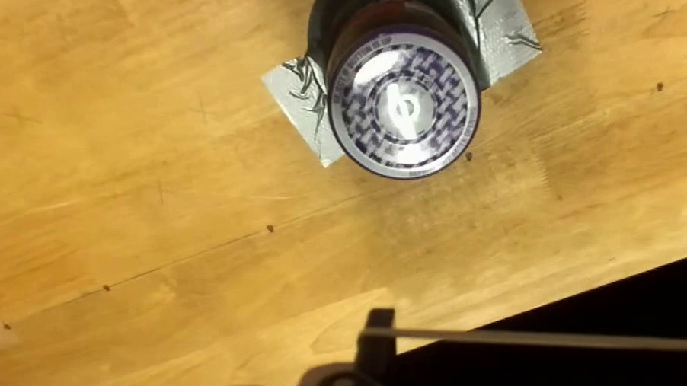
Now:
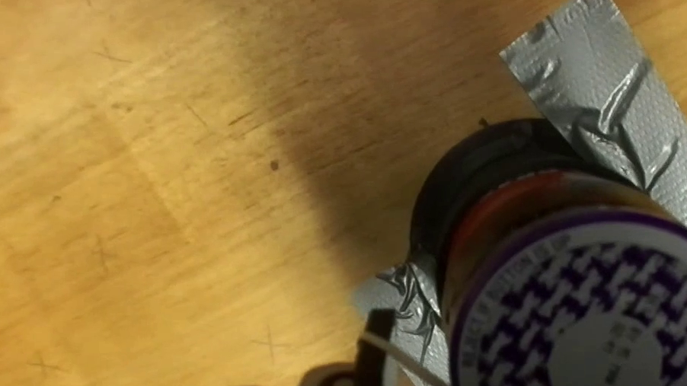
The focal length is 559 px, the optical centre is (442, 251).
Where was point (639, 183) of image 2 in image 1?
[470, 11]
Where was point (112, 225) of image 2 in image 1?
[69, 6]
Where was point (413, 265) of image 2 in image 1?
[310, 58]
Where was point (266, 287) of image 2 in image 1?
[198, 67]
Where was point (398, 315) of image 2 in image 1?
[299, 96]
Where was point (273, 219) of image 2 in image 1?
[202, 13]
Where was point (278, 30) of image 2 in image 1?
out of view
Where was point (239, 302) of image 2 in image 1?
[177, 77]
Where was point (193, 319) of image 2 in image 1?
[141, 88]
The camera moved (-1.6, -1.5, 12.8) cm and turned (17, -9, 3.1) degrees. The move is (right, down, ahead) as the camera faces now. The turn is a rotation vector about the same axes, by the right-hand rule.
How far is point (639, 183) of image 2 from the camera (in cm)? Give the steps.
In image 1: (470, 11)
Lens distortion: small
Without the rotation = (470, 11) rotated by (-17, 9, -3.1) degrees = (546, 184)
Parallax in x = 546 - 639 = -93 px
Pixels from centre = 546 - 442 = 104 px
Depth = (focal length * move right - pixels from centre * move ahead) / parallax = (559 * (-1.6) - 104 * 12.8) / (-93) = (-894.4 - 1331.2) / (-93) = -2225.6 / (-93) = 23.9 cm
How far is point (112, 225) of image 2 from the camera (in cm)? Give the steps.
In image 1: (69, 6)
Lens distortion: small
Without the rotation = (69, 6) rotated by (-17, 9, -3.1) degrees = (199, 212)
Parallax in x = 199 - 112 = 87 px
Pixels from centre = 199 - 442 = -243 px
Depth = (focal length * move right - pixels from centre * move ahead) / parallax = (559 * (-1.6) - (-243) * 12.8) / 87 = (-894.4 - (-3110.4)) / 87 = 2216 / 87 = 25.5 cm
